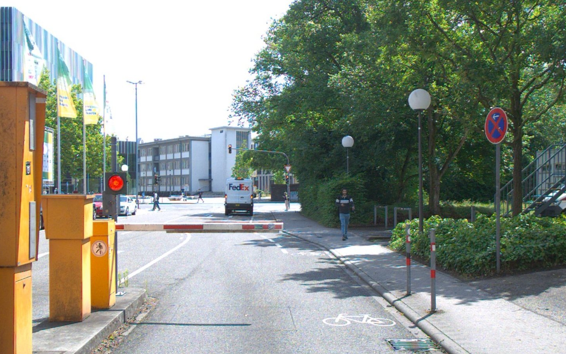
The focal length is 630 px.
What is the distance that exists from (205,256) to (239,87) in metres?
35.6

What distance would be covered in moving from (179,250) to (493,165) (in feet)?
57.5

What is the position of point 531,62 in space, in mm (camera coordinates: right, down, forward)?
(5036, -2201, 12984)

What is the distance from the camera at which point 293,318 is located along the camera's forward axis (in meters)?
7.91

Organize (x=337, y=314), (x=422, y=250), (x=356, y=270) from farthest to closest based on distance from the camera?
(x=422, y=250) > (x=356, y=270) > (x=337, y=314)

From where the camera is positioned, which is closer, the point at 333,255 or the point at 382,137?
the point at 333,255

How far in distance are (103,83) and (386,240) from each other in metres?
33.7

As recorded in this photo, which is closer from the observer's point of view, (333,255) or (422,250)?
(422,250)

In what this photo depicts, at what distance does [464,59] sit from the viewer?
15517mm

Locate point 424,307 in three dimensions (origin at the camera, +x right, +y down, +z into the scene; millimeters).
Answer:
(1901, 1660, 8490)

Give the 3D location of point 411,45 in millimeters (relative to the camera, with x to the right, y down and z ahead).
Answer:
(3069, -2975, 15207)

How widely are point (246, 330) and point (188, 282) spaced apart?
13.0 ft

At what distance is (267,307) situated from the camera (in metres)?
8.58

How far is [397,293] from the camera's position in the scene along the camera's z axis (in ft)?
32.0

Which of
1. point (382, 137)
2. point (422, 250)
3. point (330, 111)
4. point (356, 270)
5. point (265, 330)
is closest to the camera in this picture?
point (265, 330)

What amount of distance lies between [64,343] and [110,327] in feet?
2.45

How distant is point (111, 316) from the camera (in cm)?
718

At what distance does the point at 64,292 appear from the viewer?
680 cm

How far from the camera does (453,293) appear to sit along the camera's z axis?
939 cm

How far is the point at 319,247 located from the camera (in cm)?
1871

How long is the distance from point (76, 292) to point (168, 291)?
321cm

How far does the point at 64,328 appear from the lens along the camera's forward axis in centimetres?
666

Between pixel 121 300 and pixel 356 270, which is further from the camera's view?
pixel 356 270
